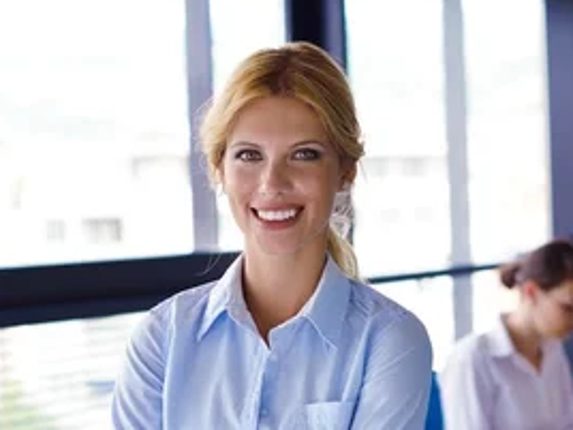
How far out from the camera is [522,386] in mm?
4367

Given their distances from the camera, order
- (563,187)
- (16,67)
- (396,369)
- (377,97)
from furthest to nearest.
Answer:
1. (563,187)
2. (377,97)
3. (16,67)
4. (396,369)

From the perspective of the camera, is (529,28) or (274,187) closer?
(274,187)

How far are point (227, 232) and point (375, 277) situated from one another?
2.90 feet

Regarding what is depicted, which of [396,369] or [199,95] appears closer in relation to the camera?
[396,369]

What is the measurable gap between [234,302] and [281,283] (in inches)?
3.1

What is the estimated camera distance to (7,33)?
4.47 m

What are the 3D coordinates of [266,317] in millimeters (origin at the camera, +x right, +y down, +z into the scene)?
(-28, 144, 2115)

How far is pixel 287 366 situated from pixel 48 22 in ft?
9.14

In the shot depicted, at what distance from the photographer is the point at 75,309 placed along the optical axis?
4468 millimetres

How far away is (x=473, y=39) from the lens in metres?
6.92

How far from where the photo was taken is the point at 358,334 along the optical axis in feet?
6.68

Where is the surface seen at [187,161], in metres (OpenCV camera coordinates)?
(-0.33, -0.18, 5.12)

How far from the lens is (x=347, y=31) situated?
5843 millimetres

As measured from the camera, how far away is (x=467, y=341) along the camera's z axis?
171 inches

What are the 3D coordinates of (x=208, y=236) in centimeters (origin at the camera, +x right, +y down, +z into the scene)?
(-27, 7, 517)

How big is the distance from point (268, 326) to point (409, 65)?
445 centimetres

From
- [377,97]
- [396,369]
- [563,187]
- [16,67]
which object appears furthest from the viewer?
[563,187]

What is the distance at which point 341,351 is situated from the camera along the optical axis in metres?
2.03

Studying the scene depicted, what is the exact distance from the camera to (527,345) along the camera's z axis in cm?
444

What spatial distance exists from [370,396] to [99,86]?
2949 millimetres

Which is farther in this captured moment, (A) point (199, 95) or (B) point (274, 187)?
(A) point (199, 95)

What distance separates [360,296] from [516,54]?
17.4ft
